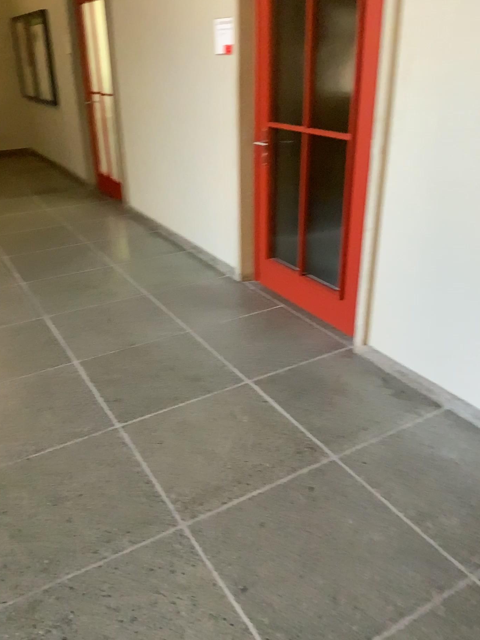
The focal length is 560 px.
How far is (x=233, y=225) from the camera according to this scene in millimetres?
3949

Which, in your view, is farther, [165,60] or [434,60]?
[165,60]

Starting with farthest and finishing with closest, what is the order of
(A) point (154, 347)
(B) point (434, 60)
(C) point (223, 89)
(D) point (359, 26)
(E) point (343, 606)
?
(C) point (223, 89)
(A) point (154, 347)
(D) point (359, 26)
(B) point (434, 60)
(E) point (343, 606)

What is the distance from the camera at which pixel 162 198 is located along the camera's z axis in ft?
16.1

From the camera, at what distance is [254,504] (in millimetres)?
2069

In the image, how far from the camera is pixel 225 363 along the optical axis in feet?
9.81

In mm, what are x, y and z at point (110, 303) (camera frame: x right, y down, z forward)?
(-868, -111, 3731)

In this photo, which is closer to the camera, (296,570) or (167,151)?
(296,570)

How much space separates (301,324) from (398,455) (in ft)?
4.12

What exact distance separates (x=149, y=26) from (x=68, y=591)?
4.10 metres

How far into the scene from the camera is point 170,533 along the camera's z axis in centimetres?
195

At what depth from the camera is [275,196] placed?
139 inches

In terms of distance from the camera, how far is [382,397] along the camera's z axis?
2690mm

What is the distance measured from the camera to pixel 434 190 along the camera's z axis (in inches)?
93.9

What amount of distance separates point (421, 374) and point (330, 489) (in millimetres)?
870

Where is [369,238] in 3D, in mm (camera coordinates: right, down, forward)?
(649, -411, 2787)

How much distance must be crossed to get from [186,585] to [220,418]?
2.89 feet

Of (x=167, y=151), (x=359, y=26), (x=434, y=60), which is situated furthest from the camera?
(x=167, y=151)

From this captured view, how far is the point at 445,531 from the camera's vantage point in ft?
6.38

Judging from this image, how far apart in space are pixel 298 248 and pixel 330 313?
0.46 metres

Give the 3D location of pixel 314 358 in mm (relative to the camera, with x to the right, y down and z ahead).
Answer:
(404, 208, 3027)

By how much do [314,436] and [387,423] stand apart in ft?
1.14

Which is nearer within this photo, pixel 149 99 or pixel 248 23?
pixel 248 23
